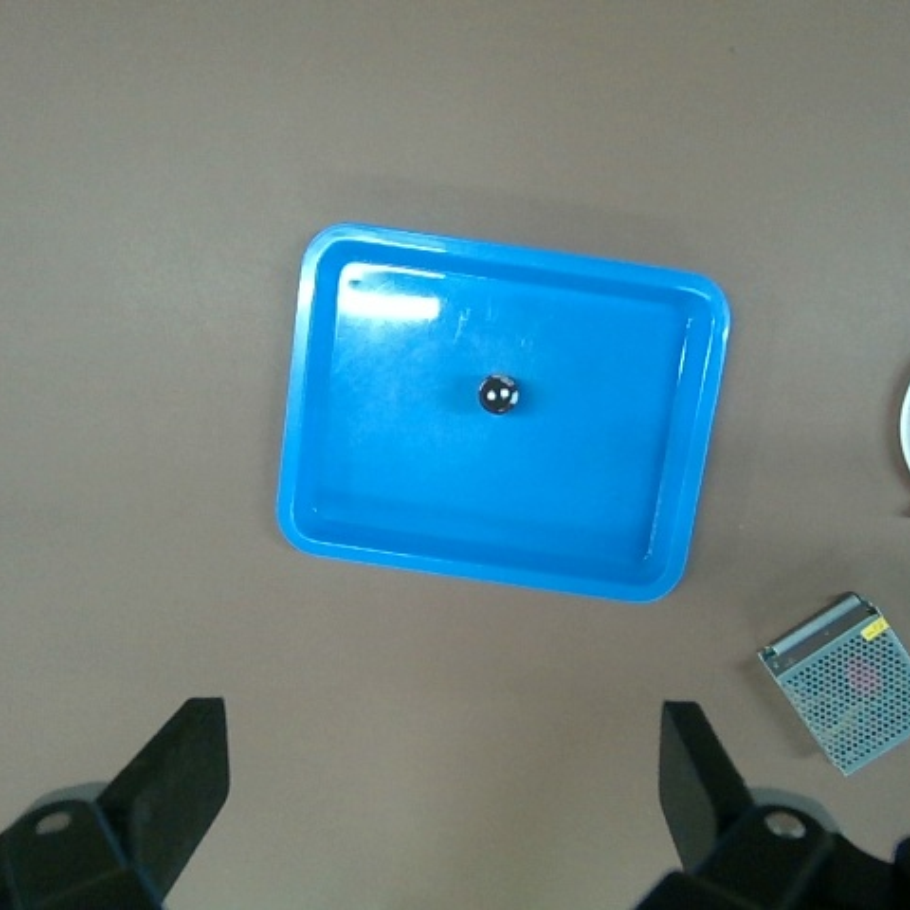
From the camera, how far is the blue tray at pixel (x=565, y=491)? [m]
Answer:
0.617
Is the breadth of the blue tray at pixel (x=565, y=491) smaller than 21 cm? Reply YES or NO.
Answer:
NO.
